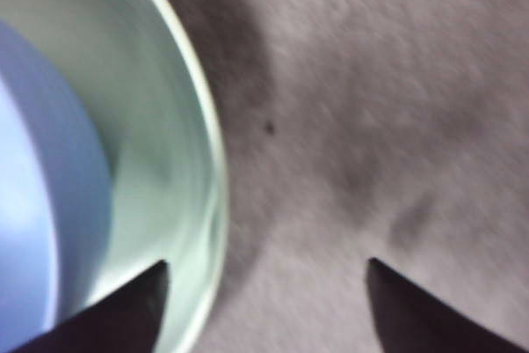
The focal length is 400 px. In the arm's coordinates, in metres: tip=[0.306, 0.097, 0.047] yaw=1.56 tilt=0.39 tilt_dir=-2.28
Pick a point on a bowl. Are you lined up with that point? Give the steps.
Bowl: at (13, 231)
Where the gripper would land: (287, 250)
Offset right in the picture ≈ -0.109 m
Offset up in the picture ≈ 0.001 m
Picture right, in the arm's axes = (cos(yaw), sin(yaw)) = (cos(1.56), sin(1.56)) = (0.011, 1.000)
Picture up, in the arm's axes = (-sin(yaw), cos(yaw)) = (-1.000, 0.011)
Move = offset right × picture right + offset up × picture up = -0.109 × (0.011, 1.000) + 0.001 × (-1.000, 0.011) = (-0.002, -0.109) m
Goal = tip + move = (0.306, 0.097) + (-0.002, -0.109) = (0.304, -0.012) m
Distance to move = √((-0.002)² + (-0.109)²) = 0.109 m
Lined up (within 0.02 m)? 0.109 ≥ 0.02, so no
